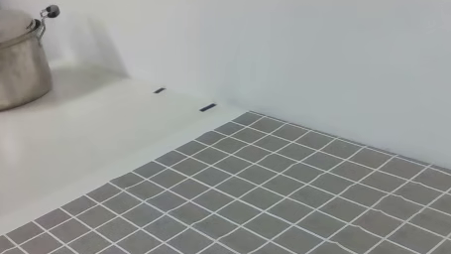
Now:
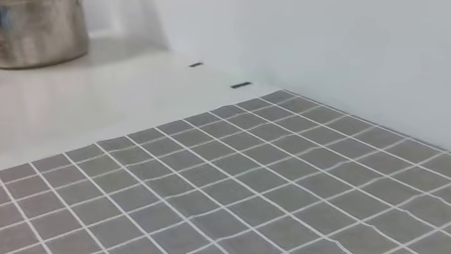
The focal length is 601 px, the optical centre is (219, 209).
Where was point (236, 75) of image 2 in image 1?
[201, 98]
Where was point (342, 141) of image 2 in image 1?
[312, 156]
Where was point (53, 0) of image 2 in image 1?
[18, 47]
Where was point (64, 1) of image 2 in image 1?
[29, 46]
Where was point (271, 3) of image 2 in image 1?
[229, 40]
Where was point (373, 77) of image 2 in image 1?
[328, 100]
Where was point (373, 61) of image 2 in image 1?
[327, 87]
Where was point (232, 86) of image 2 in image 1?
[201, 110]
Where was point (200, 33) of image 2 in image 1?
[160, 63]
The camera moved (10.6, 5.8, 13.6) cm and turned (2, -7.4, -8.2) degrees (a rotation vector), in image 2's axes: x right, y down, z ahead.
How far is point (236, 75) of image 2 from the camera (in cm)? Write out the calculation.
Same point in image 1: (201, 98)
Lens distortion: small
Without the rotation = (201, 98) rotated by (-2, 7.4, 8.2) degrees = (293, 123)
Shift in x = 293 − 236 = 57 px
Pixels from centre = 293 − 219 = 74 px
Depth = (focal length × move right − pixels from centre × move ahead) ÷ shift = (601 × 10.6 − 74 × 13.6) ÷ 57 = (6370.6 − 1006.4) ÷ 57 = 5364.2 ÷ 57 = 94.1 cm
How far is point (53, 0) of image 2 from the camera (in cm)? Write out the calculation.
Same point in image 1: (18, 47)
Lens distortion: small
Without the rotation = (18, 47) rotated by (-2, 7.4, 8.2) degrees = (125, 53)
Shift in x = 125 − 53 = 72 px
Pixels from centre = 125 − 219 = -94 px
Depth = (focal length × move right − pixels from centre × move ahead) ÷ shift = (601 × 10.6 − (-94) × 13.6) ÷ 72 = (6370.6 − (-1278.4)) ÷ 72 = 7649 ÷ 72 = 106.2 cm
